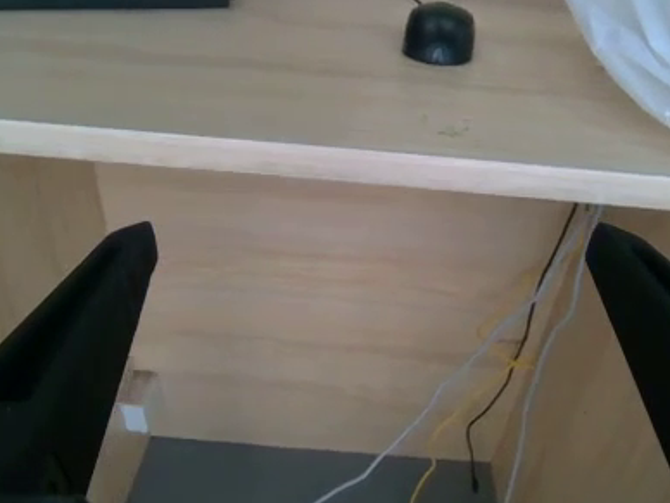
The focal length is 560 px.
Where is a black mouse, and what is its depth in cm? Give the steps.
Location: (441, 21)
Endpoints: (404, 33), (474, 33)
Span in the image = 474 − 404 = 70 px
Real span ≈ 4.8 cm
Distance = focal length × real span ÷ span in the image = 560 × 4.8 ÷ 70 = 38.4 cm
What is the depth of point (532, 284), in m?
0.828
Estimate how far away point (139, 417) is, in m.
0.945
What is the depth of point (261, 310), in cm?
88.8
